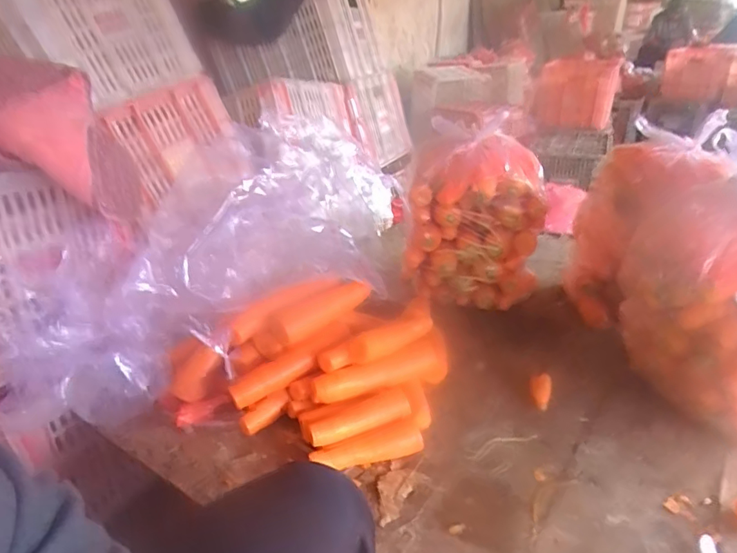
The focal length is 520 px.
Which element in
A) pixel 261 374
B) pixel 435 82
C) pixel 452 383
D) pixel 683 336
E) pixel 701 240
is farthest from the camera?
pixel 435 82

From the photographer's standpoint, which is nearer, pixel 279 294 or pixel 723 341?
pixel 723 341

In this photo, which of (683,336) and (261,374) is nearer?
(683,336)

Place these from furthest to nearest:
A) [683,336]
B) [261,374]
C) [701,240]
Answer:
[261,374]
[683,336]
[701,240]

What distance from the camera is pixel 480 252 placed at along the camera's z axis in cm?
92.4

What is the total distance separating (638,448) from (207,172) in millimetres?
808

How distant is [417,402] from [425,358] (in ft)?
0.23

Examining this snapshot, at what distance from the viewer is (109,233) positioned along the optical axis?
2.615 feet

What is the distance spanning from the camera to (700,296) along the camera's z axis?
571mm

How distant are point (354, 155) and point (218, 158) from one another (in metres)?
0.51

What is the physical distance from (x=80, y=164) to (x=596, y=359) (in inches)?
31.99

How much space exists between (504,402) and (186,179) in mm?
629

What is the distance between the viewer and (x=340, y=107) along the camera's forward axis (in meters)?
1.60

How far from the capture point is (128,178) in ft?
2.76

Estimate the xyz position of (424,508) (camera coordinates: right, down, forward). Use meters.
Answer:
(0.065, 0.271, 0.603)

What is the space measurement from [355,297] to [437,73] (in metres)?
2.13

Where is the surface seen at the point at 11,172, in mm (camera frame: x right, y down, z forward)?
(-469, -137, 678)

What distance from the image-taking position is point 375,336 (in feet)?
2.36

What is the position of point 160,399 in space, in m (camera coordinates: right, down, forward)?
(-0.301, 0.178, 0.748)

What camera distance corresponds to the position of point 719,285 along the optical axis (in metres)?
0.55

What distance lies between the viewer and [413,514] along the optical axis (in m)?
0.60

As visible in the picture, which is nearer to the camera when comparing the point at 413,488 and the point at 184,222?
the point at 413,488

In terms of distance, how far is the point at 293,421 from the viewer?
2.346 feet
